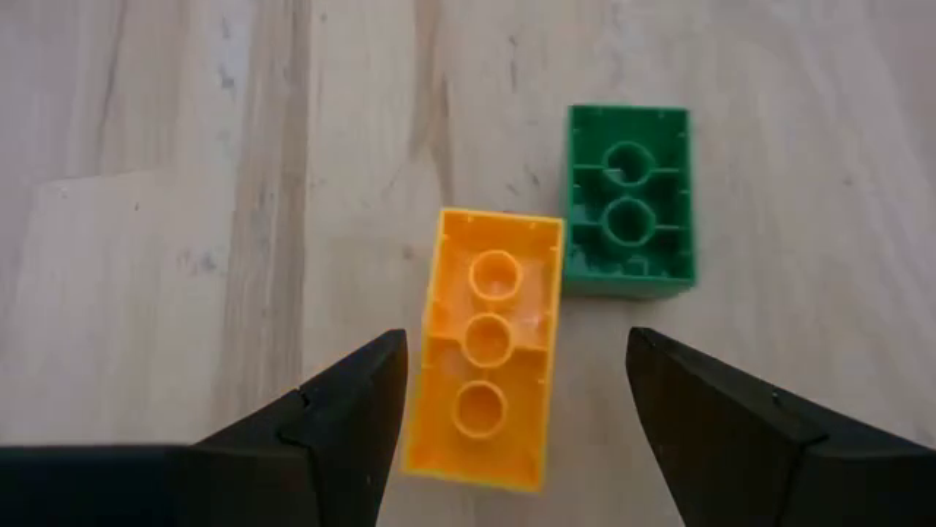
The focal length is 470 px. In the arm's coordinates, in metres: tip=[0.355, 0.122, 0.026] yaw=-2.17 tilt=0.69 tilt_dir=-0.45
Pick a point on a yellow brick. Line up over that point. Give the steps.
Yellow brick: at (490, 344)
Going straight down, the gripper lands at: (514, 348)
Offset right in the image: about -0.006 m
Offset up in the image: about 0.000 m
Image right, in the arm's axes = (cos(yaw), sin(yaw)) = (cos(-2.17), sin(-2.17)) = (-0.564, -0.826)
Image up, in the arm's axes = (-sin(yaw), cos(yaw)) = (0.826, -0.564)
Move = offset right * image right + offset up * image up = -0.006 * (-0.564, -0.826) + 0.000 * (0.826, -0.564) = (0.003, 0.005) m
New position = tip + move = (0.355, 0.122) + (0.003, 0.005) = (0.358, 0.127) m
Distance to move = sqrt(0.003^2 + 0.005^2) = 0.006 m
Lined up before the move (within 0.02 m)? 0.006 < 0.02, so yes
